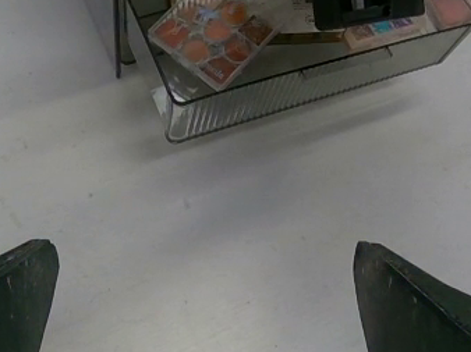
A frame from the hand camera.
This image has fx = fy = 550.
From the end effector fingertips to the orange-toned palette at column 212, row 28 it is 269 millimetres.
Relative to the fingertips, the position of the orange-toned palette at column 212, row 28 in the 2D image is higher.
